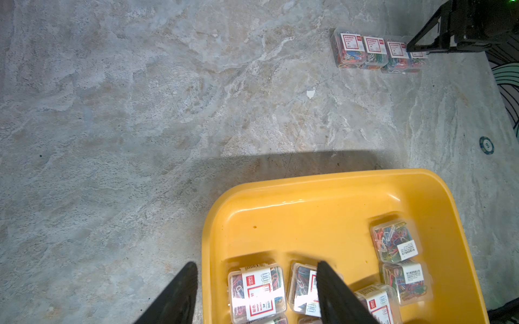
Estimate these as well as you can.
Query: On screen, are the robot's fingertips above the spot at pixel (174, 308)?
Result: yes
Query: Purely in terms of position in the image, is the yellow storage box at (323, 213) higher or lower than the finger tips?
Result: higher
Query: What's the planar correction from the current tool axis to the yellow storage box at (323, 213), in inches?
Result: right 4.1 in and down 4.0 in
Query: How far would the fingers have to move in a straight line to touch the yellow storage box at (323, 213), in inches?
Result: 8.4 in
